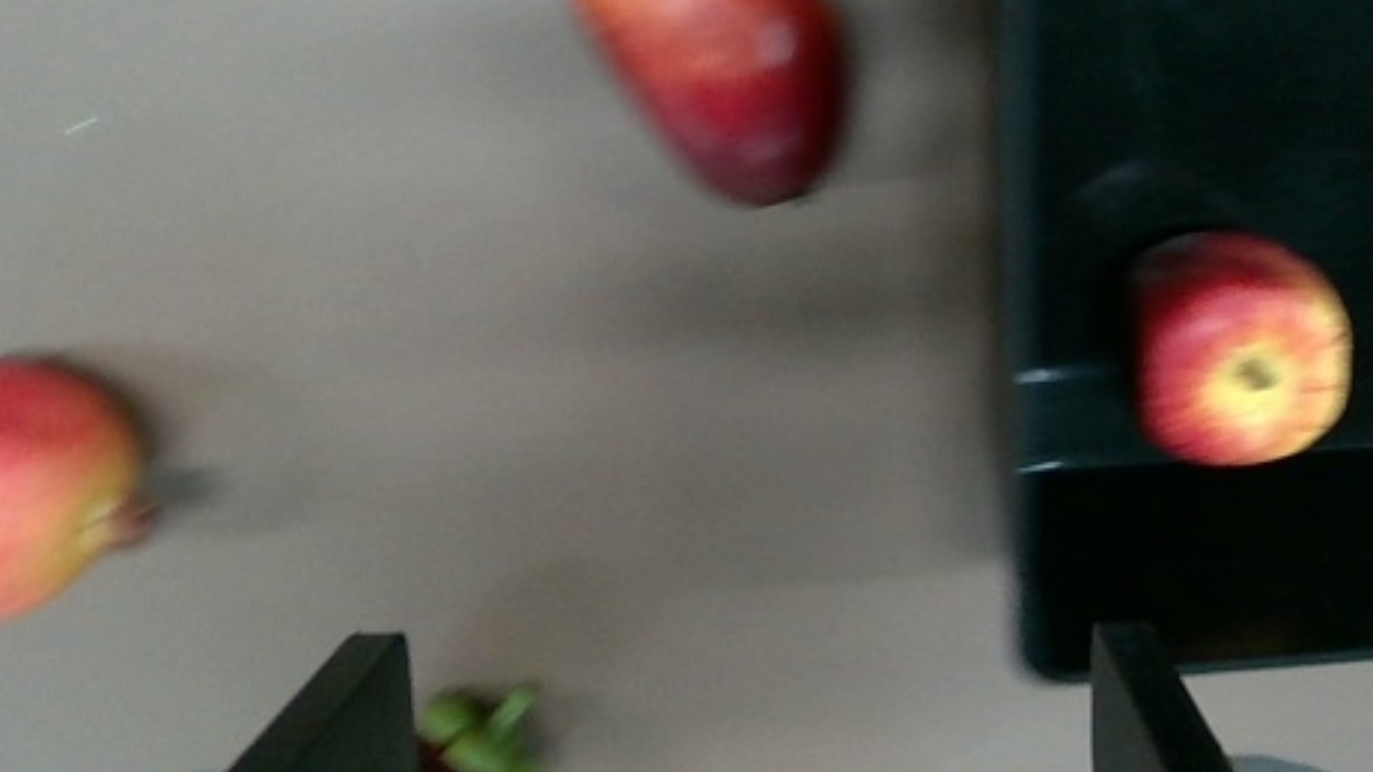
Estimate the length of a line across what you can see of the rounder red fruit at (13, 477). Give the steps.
Actual span ≈ 8.1 cm
Edge pixels: (13, 356), (13, 615)
Apparent span = 615 - 356 = 259 px
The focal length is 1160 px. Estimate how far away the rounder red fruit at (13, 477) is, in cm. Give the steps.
Distance from the camera = focal length × actual span / apparent span = 1160 × 8.1 / 259 = 36.3 cm
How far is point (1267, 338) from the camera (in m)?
0.34
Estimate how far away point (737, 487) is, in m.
0.42
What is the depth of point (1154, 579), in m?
0.36
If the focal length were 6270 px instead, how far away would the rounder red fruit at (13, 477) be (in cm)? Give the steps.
Distance from the camera = focal length × actual span / apparent span = 6270 × 8.1 / 259 = 196.1 cm
